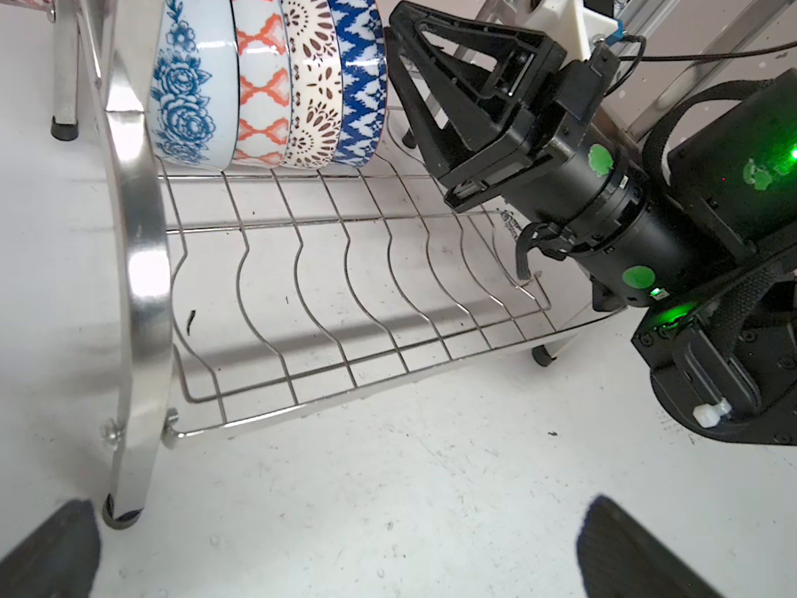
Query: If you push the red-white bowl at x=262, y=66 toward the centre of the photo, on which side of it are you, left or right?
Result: Left
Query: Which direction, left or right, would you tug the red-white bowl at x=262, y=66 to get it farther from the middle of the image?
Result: Left
